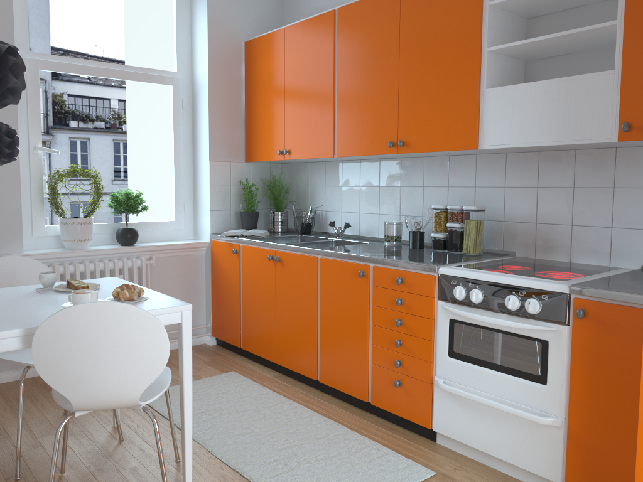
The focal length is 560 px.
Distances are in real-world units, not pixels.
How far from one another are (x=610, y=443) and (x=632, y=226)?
1.03m

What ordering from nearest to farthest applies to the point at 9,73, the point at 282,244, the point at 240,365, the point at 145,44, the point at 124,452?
the point at 9,73 → the point at 124,452 → the point at 282,244 → the point at 240,365 → the point at 145,44

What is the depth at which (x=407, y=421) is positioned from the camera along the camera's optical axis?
282cm

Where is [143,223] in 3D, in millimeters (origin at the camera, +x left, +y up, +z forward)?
(1204, 83, 4152)

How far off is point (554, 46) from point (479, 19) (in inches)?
14.6

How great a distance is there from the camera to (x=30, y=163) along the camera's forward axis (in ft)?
11.9

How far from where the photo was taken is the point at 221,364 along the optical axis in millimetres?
3843

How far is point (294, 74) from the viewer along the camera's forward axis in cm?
383

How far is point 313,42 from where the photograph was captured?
3.66 metres

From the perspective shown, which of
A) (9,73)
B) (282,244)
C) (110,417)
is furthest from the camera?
(282,244)

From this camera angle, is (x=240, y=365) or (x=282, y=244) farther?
(x=240, y=365)

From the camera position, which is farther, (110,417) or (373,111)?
(373,111)

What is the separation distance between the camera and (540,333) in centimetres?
220

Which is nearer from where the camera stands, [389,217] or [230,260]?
[389,217]

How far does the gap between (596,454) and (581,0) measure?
6.54 ft

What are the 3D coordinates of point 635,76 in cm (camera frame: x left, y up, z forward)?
(-129, 62, 217)

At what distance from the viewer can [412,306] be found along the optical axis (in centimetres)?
271

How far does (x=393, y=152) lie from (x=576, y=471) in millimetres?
1800

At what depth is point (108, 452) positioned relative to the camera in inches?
102

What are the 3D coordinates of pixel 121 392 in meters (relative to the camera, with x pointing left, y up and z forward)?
(0.63, -0.54, 1.91)

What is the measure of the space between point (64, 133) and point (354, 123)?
1.96m

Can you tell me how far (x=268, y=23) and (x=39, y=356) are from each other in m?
3.40

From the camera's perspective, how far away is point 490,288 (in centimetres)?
236
